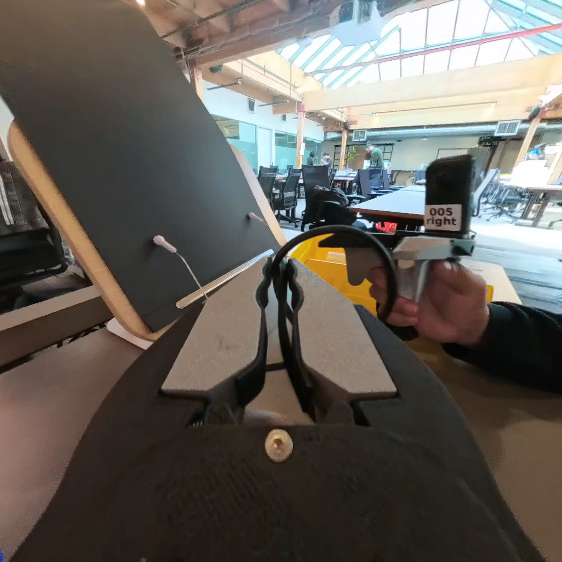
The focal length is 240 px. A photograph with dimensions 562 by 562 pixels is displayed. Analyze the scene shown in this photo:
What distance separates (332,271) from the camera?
36.9 centimetres

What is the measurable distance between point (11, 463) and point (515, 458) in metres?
0.440

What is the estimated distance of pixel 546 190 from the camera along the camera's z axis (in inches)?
169.21

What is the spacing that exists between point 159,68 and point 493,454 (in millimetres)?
627

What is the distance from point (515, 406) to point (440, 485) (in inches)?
12.91

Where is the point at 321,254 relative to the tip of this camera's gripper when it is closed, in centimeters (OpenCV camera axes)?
(9.7, -4.8, 40.8)

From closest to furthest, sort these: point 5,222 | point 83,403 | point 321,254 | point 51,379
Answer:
point 83,403
point 51,379
point 321,254
point 5,222

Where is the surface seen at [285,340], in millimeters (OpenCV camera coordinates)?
(3, 34, 135)

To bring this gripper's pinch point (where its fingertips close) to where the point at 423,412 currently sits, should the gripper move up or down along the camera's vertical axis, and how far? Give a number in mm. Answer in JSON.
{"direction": "down", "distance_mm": 48}

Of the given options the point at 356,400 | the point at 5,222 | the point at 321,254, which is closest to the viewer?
the point at 356,400

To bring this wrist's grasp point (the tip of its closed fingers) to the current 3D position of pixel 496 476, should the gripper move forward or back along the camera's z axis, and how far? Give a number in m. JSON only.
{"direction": "forward", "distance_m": 0.046}

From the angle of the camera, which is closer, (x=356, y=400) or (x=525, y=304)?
(x=356, y=400)

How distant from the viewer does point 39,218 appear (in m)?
1.318

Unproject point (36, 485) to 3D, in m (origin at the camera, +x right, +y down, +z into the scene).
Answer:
(-0.195, 0.163, 0.188)

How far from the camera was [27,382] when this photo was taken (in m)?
0.275

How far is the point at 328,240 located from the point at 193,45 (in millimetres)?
6788

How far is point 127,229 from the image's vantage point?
0.228m

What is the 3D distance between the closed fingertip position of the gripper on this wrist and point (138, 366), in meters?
0.101

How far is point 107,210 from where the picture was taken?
0.219 meters

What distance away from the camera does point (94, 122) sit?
0.785 feet

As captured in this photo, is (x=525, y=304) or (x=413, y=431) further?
(x=525, y=304)

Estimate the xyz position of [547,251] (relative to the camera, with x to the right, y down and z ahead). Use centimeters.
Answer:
(366.5, -40.9, 324.2)

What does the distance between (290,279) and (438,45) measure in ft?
23.781

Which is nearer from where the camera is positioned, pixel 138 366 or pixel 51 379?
pixel 138 366

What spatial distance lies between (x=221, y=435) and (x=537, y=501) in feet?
0.943

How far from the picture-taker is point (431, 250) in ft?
0.595

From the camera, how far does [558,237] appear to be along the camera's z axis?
3.923 meters
